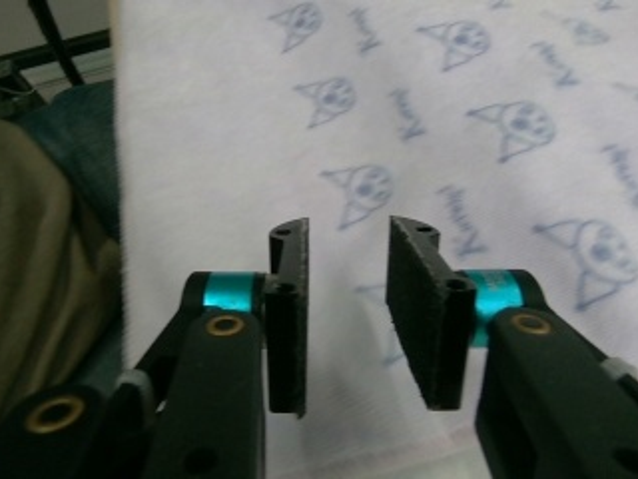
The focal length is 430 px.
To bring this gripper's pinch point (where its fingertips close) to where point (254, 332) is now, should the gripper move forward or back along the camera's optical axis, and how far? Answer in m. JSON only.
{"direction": "back", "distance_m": 0.044}

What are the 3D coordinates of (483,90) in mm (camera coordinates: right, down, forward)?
(74, -67, 197)

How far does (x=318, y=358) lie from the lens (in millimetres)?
143

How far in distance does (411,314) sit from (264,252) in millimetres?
85

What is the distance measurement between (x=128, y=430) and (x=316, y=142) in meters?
0.151

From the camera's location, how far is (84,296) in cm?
25.2

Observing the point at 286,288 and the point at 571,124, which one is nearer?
the point at 286,288

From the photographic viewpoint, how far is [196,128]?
0.202 m

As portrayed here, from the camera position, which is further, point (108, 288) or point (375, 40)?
point (108, 288)

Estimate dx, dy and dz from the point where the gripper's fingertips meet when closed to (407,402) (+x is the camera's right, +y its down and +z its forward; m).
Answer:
(0.023, 0.042, 0.022)

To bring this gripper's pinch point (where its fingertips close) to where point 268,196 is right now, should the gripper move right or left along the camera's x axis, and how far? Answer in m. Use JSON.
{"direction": "left", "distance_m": 0.026}

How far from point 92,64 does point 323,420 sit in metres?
1.376

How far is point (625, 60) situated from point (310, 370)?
19.5 centimetres

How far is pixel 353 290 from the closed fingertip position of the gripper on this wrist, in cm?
4.3

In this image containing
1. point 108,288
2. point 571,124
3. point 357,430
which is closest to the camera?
point 357,430

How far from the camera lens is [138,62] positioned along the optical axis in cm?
23.1

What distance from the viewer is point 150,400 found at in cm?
6.6

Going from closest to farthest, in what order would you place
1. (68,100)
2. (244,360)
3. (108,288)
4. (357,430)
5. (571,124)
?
(244,360), (357,430), (571,124), (108,288), (68,100)

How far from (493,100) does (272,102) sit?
0.330 feet

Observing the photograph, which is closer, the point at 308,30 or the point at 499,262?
the point at 499,262

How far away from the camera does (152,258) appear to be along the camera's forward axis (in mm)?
167

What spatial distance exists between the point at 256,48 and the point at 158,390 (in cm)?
20.5

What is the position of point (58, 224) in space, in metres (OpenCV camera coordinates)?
(-0.163, -0.009, 0.263)

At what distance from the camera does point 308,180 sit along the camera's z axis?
0.181 meters

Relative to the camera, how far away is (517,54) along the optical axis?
0.206 meters

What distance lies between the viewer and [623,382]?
65 millimetres

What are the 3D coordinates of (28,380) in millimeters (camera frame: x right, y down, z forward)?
(-152, 74, 220)
